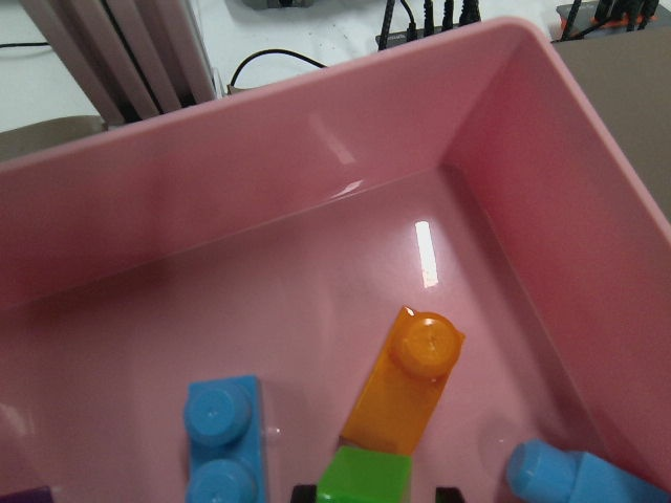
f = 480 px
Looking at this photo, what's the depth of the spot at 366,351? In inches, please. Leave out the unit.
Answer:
9.9
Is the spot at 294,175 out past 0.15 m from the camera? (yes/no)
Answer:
Yes
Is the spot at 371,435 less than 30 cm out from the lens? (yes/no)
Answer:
Yes
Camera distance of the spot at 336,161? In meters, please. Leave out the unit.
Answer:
0.252
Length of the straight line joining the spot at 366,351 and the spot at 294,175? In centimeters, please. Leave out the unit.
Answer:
9.8
